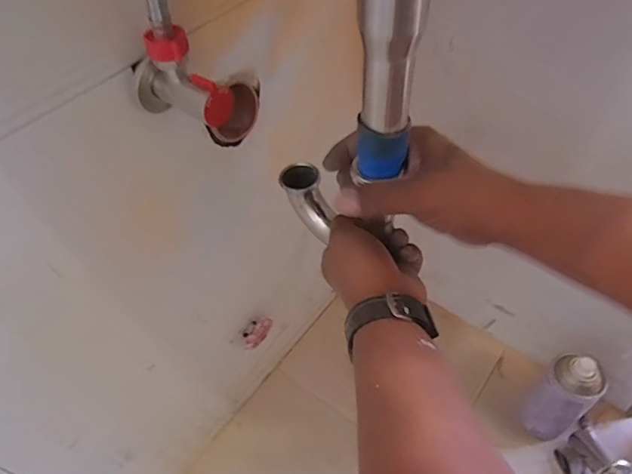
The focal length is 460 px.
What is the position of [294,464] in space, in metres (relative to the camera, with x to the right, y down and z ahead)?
(-0.032, 0.344, 0.702)

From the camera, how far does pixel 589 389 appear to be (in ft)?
1.851

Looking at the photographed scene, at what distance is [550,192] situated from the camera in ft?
1.038

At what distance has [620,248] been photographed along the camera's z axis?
298 mm

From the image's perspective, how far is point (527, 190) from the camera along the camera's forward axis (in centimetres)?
31.9

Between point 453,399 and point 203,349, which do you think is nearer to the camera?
point 453,399

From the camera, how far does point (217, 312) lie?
588 mm

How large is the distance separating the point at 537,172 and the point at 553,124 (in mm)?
60

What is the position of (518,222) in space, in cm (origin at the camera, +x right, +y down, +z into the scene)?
(13.7, -1.0, 31.3)

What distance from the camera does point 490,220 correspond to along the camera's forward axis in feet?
1.036

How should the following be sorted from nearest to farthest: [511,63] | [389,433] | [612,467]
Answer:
[389,433] < [511,63] < [612,467]

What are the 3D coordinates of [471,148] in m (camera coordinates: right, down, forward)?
(0.189, -0.108, 0.565)

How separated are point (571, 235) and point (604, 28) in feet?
0.727

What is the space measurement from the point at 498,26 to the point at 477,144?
0.138 meters

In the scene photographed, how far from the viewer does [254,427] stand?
2.384ft

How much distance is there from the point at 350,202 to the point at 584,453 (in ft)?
1.846

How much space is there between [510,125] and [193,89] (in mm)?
370

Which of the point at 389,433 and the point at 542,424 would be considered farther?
the point at 542,424

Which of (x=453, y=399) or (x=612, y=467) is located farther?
(x=612, y=467)

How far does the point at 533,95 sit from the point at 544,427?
456 millimetres

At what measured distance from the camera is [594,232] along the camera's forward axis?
0.303 metres

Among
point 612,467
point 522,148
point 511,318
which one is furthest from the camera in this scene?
point 511,318

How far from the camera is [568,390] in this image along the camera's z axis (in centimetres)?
57.2
